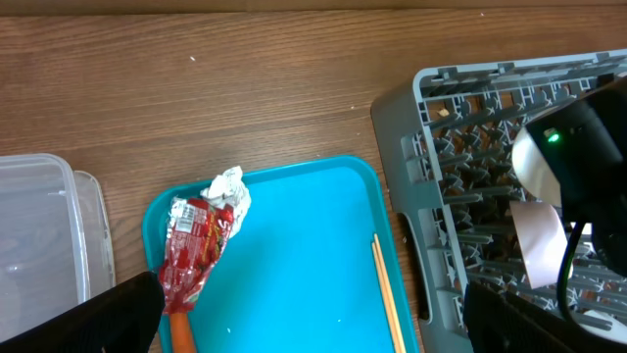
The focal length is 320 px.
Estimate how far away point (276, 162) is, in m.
0.429
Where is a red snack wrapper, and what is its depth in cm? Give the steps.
Pixel: (201, 224)
Endpoints: (184, 311), (204, 201)
Span in the image = √((204 − 184)² + (311 − 201)²) = 112 px
Physical span ≈ 12.3 cm
Depth = focal length × physical span ÷ span in the image = 320 × 12.3 ÷ 112 = 35.1 cm
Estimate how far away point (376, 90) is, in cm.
48.7
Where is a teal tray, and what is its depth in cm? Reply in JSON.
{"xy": [290, 300], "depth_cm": 40.5}
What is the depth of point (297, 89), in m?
0.452
